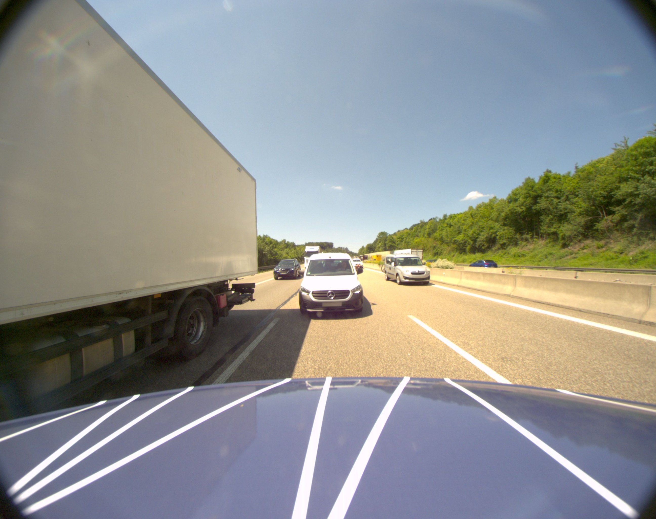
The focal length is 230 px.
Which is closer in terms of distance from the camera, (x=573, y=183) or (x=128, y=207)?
(x=128, y=207)

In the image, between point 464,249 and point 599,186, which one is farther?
point 464,249

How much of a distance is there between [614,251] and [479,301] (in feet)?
113

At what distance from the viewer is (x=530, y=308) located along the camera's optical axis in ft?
23.9

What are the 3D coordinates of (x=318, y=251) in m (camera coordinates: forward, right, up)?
(40.36, -1.98, 1.82)

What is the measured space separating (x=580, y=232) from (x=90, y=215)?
49931 millimetres

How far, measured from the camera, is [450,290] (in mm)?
11583

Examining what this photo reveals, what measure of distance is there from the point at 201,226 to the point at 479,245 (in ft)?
206

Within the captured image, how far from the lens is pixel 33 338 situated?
1696mm

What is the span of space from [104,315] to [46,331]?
45 centimetres

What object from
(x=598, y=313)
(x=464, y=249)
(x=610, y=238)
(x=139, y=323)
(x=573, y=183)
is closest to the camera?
(x=139, y=323)

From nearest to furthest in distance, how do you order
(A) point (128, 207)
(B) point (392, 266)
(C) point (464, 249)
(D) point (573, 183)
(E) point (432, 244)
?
1. (A) point (128, 207)
2. (B) point (392, 266)
3. (D) point (573, 183)
4. (C) point (464, 249)
5. (E) point (432, 244)

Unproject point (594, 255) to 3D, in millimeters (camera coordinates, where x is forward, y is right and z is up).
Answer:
(29433, 33848, 897)

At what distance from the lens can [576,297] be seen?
20.5 feet

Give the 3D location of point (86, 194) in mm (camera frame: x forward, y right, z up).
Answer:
(2100, -2218, 614)

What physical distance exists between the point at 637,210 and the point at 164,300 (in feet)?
153

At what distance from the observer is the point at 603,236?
31.6 m

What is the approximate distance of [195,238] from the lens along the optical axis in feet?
12.2

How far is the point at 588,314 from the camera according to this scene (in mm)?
5856

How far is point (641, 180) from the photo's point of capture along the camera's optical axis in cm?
2657

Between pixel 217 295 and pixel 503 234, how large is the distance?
5568 cm

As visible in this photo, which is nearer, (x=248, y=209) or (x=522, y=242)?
(x=248, y=209)

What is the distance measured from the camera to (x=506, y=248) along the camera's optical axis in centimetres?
4756
